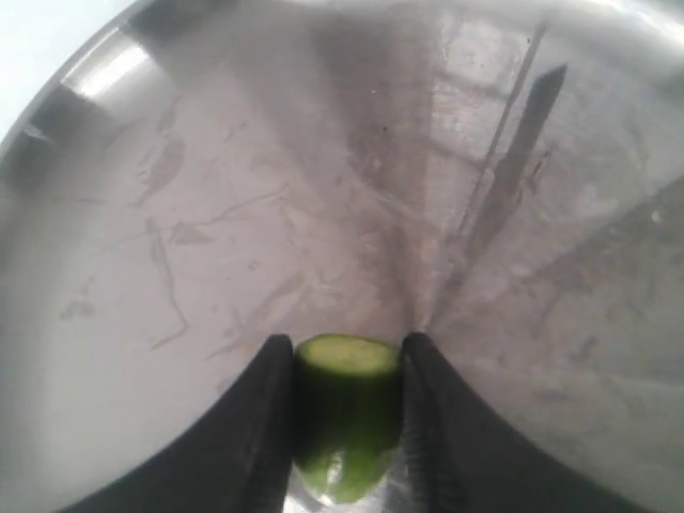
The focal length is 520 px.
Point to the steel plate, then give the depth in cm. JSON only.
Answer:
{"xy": [191, 235], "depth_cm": 17.1}

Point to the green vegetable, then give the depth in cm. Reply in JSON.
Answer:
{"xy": [345, 410], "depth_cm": 11.0}

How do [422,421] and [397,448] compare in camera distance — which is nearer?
[422,421]

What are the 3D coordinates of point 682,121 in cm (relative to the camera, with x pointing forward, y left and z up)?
(15.4, -9.9, 3.2)

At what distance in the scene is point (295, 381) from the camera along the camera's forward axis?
114 mm

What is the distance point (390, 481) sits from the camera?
138 millimetres

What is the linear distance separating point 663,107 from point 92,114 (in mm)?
182

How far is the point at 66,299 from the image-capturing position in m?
0.17

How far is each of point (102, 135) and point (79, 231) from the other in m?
0.03

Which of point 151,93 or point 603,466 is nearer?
point 603,466

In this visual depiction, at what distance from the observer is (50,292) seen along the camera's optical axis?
170 mm

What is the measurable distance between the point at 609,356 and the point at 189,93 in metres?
0.15

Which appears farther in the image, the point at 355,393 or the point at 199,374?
the point at 199,374

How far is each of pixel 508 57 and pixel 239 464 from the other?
15.0 cm

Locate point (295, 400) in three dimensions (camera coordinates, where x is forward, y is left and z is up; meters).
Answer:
(0.111, 0.009, -0.035)

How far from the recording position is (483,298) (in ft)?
0.51

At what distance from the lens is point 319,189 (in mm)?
168

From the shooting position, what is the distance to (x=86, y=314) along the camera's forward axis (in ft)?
0.55

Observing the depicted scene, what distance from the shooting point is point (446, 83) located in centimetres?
17.2
